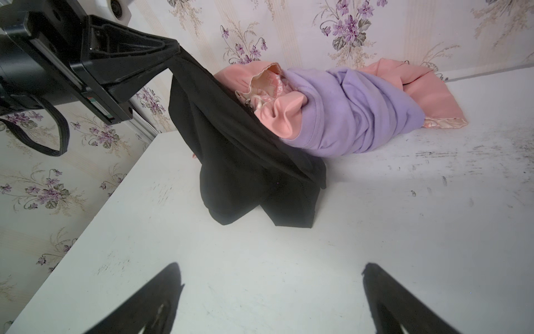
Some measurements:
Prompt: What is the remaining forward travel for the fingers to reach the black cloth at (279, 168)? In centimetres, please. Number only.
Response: 16.8

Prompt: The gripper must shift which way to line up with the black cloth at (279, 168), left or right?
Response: right

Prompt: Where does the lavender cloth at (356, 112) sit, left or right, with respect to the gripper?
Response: right

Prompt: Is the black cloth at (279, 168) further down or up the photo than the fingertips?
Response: up

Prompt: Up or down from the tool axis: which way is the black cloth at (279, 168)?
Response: down

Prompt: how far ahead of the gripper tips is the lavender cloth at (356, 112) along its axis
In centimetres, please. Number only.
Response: 20.1

